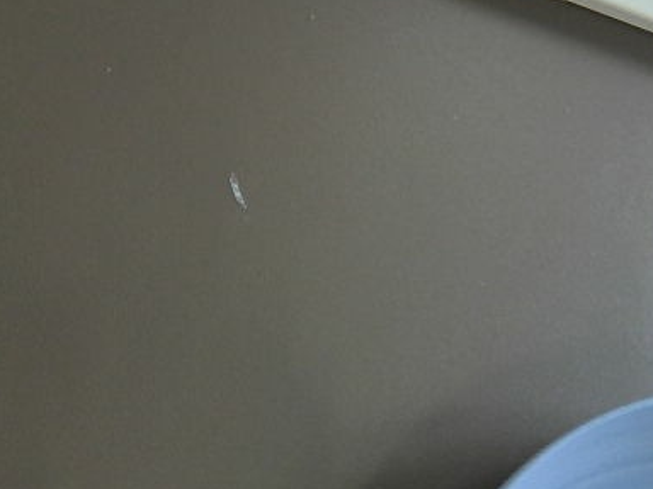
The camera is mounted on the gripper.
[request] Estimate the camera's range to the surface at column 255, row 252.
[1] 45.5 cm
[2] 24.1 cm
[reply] 2
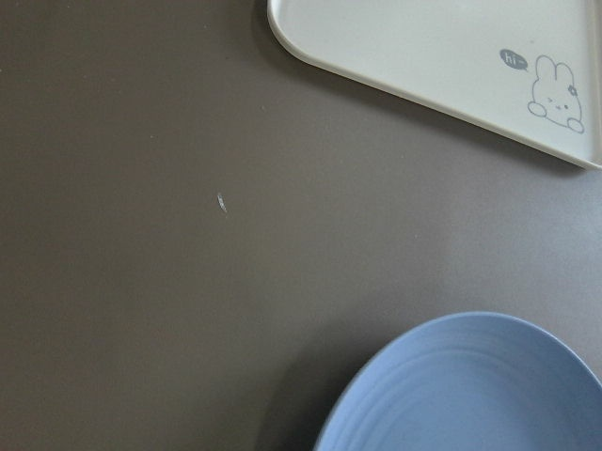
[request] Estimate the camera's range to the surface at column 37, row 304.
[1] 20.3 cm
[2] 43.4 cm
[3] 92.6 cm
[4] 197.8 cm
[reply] 1
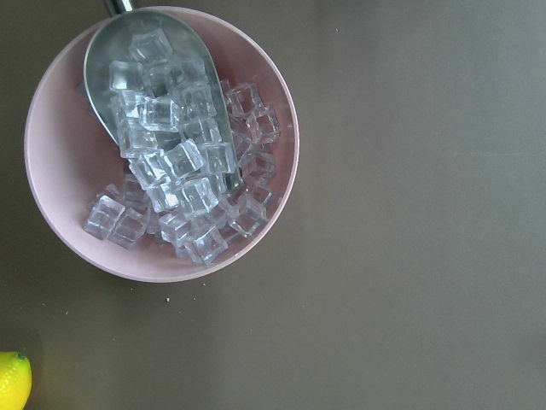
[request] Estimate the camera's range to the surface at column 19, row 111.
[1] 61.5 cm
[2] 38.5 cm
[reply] 2
